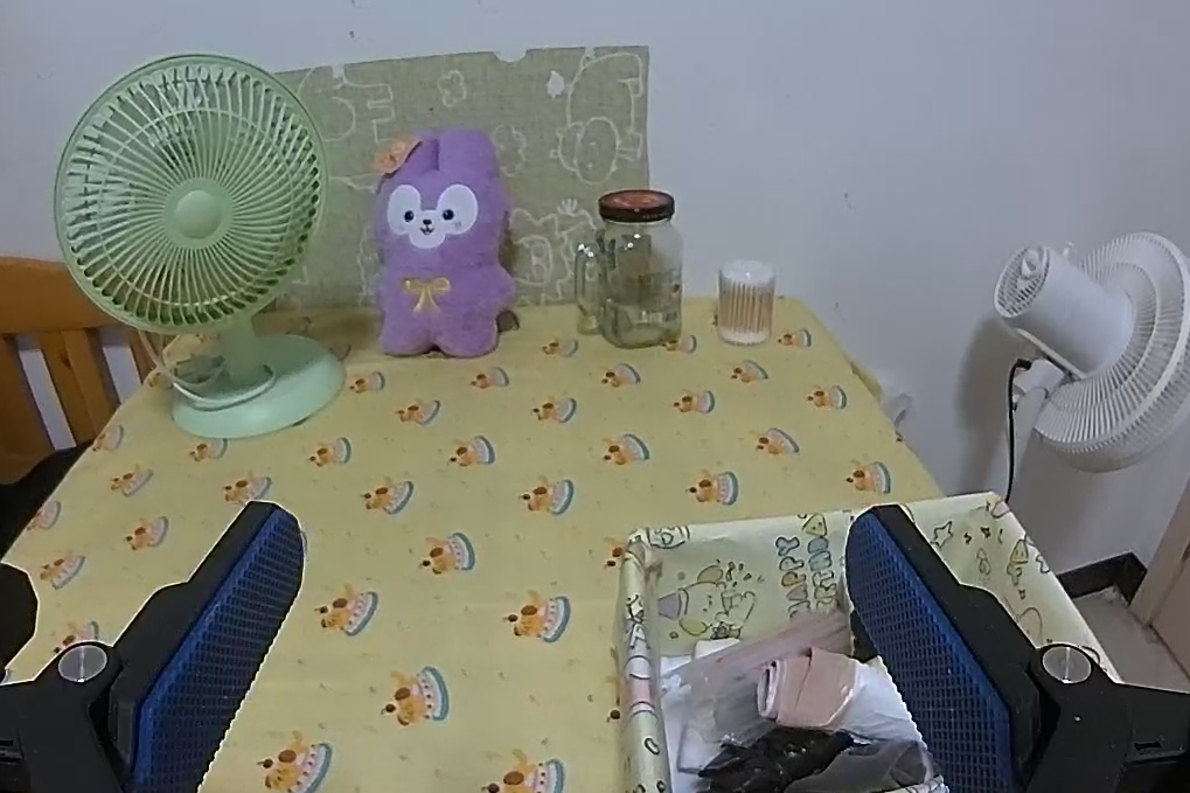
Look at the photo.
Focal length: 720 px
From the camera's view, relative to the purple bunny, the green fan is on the left.
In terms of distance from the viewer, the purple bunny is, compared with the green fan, farther.
